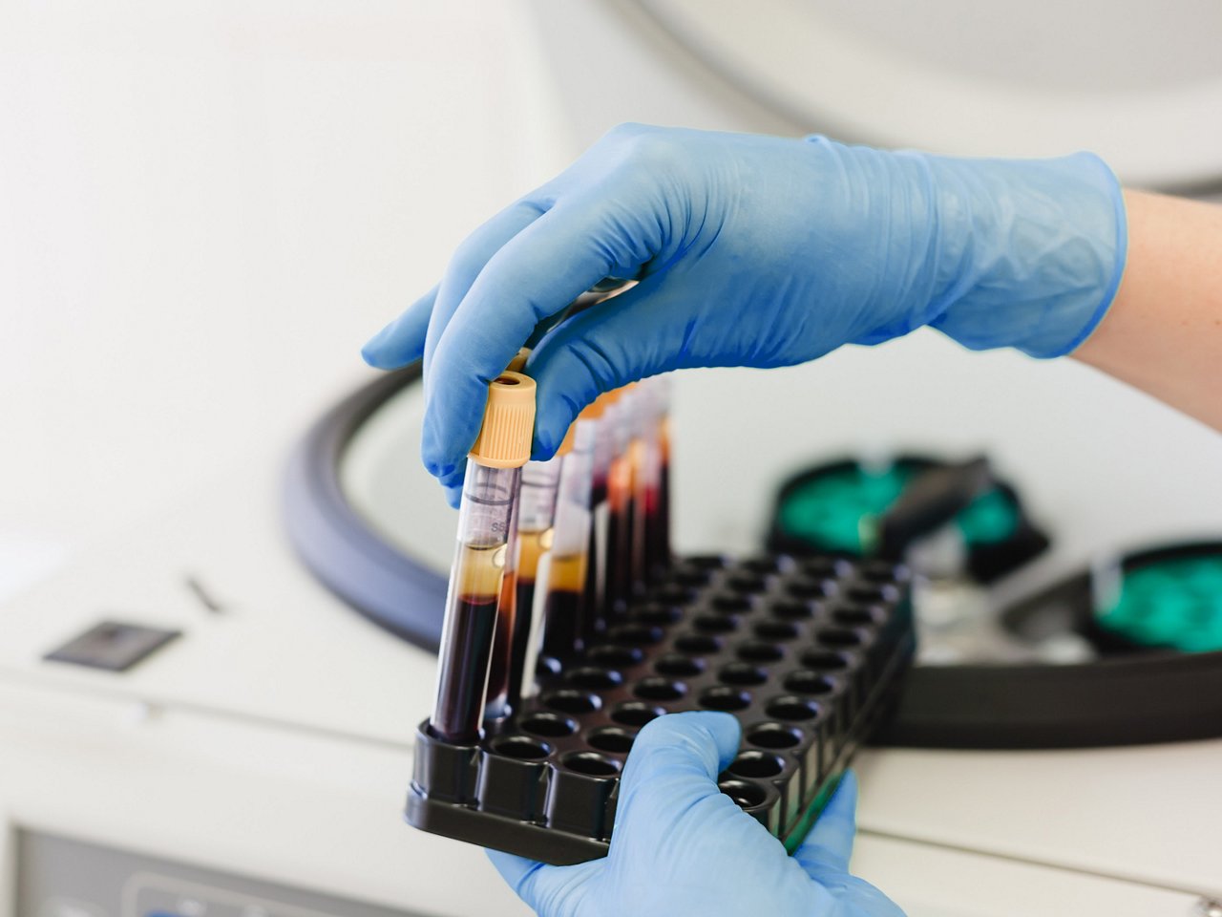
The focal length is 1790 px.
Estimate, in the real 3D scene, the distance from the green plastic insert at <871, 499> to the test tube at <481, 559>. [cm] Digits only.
39
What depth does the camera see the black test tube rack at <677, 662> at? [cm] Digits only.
52
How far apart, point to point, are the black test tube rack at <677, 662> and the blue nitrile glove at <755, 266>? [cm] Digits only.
12
